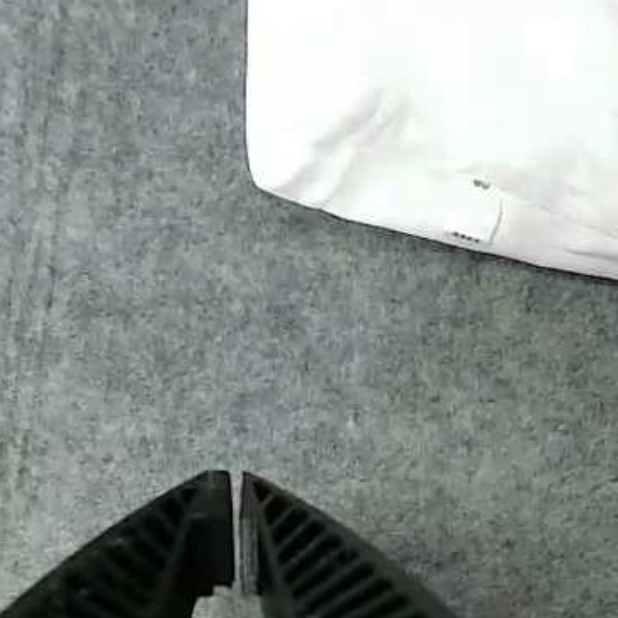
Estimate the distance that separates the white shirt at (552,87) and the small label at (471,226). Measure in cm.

4.1

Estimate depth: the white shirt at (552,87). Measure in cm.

20.7

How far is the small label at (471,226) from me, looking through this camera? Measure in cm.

21.5

